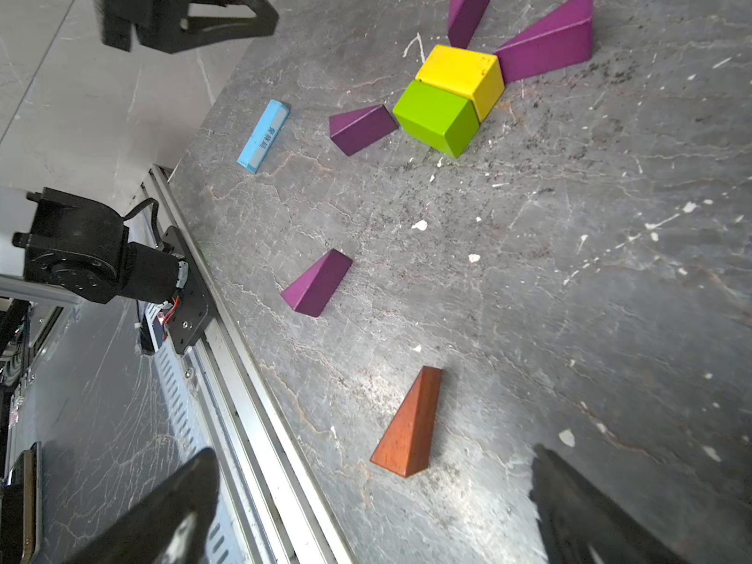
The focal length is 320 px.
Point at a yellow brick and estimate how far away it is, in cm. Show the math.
Location: (461, 71)
Endpoints: (432, 51), (499, 96)
Apparent size = sqrt((499 - 432)**2 + (96 - 51)**2) = 81 px
Actual size ~ 6.4 cm
Depth = focal length * actual size / apparent size = 320 * 6.4 / 81 = 25.3 cm
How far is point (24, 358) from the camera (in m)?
0.692
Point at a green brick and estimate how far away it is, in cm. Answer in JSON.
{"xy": [436, 116], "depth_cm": 23.4}
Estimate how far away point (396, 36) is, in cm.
32.8
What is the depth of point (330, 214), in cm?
30.9
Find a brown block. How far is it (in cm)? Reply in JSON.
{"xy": [402, 451], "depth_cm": 18.1}
